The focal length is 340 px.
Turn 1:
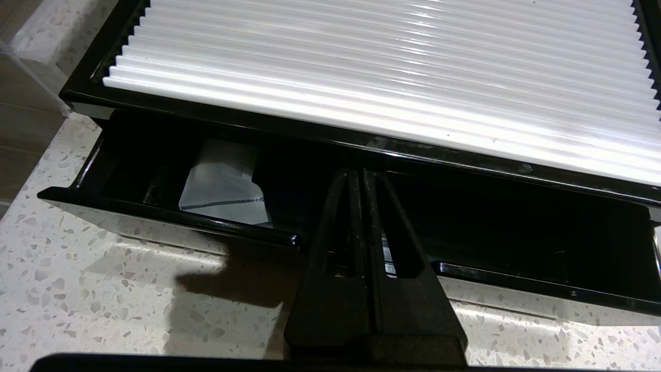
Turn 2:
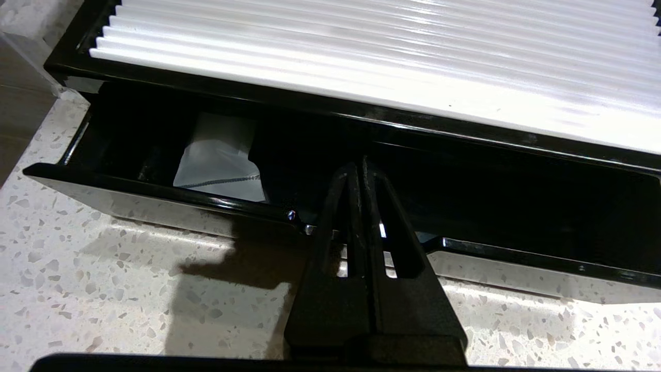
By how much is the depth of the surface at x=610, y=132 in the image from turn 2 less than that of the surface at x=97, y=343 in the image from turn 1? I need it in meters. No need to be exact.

0.03 metres

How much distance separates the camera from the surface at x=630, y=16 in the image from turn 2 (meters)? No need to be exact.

0.12 metres

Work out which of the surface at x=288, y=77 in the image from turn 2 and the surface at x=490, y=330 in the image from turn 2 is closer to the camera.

the surface at x=288, y=77 in the image from turn 2

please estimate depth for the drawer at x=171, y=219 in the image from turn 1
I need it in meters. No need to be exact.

0.10 metres

